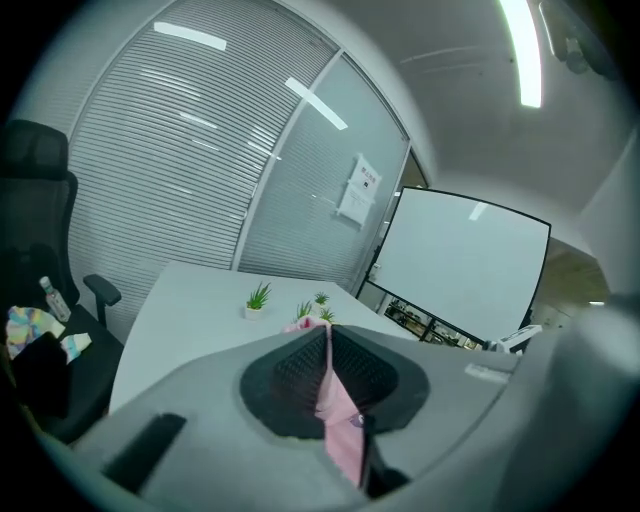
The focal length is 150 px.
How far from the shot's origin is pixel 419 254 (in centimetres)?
102.0

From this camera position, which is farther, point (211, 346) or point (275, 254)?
point (275, 254)

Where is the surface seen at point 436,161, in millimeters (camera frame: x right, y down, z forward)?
(1705, -1408, 1785)

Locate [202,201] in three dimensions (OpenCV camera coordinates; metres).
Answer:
(-0.558, -0.238, 0.560)

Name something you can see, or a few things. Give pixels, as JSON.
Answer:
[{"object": "sleeve", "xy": [340, 425]}]

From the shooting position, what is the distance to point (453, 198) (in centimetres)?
88.3

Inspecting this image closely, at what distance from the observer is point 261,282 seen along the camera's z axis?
69.4 centimetres

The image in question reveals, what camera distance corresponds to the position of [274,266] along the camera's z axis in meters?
0.901

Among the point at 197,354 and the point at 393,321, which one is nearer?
the point at 197,354

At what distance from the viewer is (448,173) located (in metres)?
1.860

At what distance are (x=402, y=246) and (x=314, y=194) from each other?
30.51 inches

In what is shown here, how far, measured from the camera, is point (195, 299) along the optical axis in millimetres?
385

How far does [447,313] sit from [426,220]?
2.263 ft

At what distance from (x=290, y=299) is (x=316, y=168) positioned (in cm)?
75.4

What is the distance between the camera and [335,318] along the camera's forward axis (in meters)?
0.631

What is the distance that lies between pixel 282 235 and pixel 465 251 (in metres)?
1.203

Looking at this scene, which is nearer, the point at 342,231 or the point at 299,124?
the point at 299,124

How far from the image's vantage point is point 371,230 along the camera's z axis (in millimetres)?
1348
